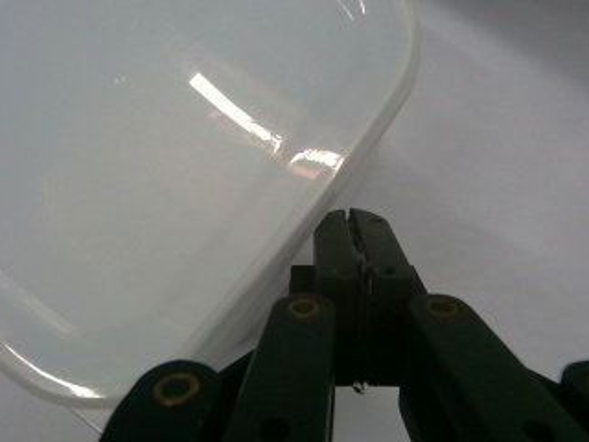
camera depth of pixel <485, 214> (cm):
14.7
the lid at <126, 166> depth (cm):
16.5
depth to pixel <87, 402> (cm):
14.3
